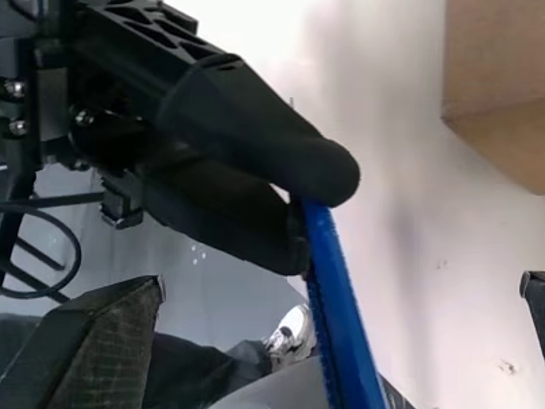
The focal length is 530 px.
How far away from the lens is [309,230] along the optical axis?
126 mm

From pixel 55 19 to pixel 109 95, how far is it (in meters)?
0.024

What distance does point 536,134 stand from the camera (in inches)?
4.69

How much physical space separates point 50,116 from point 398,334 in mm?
128

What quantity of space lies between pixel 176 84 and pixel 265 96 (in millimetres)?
20

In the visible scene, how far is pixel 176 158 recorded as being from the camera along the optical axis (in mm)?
152

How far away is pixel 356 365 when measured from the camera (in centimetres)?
10.0

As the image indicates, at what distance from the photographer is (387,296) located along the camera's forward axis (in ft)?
0.622

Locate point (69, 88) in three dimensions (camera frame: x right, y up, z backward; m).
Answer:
(-0.051, 0.029, -0.143)

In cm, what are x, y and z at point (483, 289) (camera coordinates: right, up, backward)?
(6.7, -2.7, -16.2)

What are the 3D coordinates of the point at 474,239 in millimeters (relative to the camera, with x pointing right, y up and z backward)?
(66, -11, -168)

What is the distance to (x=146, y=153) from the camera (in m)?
0.153

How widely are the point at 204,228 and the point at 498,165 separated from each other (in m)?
0.079

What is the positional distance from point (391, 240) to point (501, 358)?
5.8cm

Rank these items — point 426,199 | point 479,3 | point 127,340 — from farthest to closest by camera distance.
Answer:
1. point 426,199
2. point 479,3
3. point 127,340

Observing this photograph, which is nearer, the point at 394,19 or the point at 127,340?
the point at 127,340

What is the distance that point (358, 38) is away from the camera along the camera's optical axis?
8.99 inches

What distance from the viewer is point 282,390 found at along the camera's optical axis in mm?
427

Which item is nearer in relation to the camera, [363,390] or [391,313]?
[363,390]

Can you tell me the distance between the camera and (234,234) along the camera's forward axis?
134mm

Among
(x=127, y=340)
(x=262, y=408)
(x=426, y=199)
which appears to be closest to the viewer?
(x=127, y=340)

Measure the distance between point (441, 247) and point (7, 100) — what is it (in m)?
0.134

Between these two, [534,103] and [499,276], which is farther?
[499,276]
